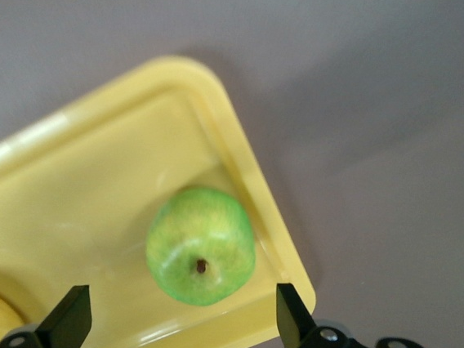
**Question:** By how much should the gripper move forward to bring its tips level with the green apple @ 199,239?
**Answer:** 5.3 centimeters

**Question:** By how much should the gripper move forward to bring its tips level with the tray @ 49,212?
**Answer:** 10.5 centimeters

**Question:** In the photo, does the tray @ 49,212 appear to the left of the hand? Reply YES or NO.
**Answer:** YES

